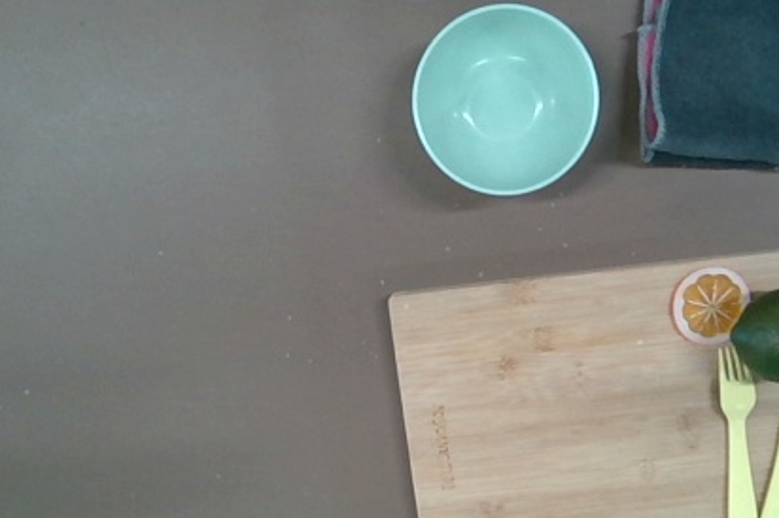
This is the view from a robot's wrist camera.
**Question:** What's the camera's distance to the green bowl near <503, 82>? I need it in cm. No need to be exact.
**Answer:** 51

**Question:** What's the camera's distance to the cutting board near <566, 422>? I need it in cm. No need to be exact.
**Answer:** 55

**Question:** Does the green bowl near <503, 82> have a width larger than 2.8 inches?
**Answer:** Yes

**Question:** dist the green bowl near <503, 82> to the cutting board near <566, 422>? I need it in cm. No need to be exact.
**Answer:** 25

